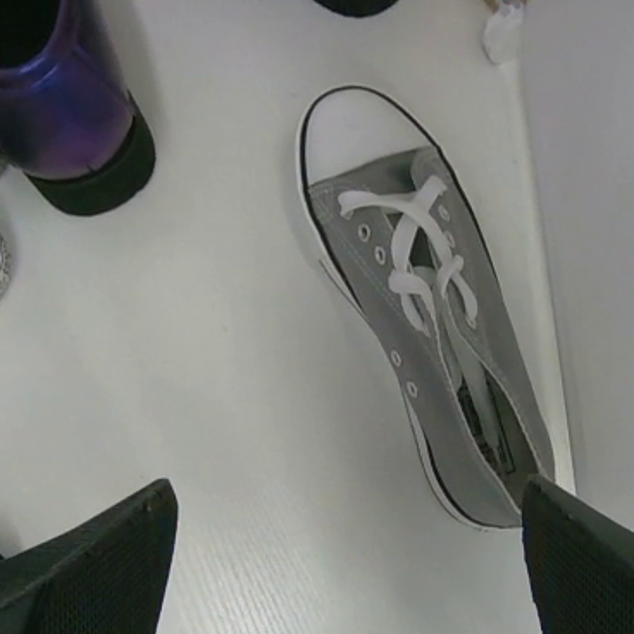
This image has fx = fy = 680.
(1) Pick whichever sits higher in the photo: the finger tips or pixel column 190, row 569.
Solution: The finger tips are higher in the photo.
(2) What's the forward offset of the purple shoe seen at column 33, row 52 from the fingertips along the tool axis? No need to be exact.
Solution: Estimated 24 centimeters.
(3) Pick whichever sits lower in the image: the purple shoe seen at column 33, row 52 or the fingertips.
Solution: In the image, the fingertips appear lower than the purple shoe seen at column 33, row 52.
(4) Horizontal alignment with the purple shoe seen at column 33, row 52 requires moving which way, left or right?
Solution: The purple shoe seen at column 33, row 52? left.
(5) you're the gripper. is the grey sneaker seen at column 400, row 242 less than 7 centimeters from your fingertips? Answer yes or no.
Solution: No.
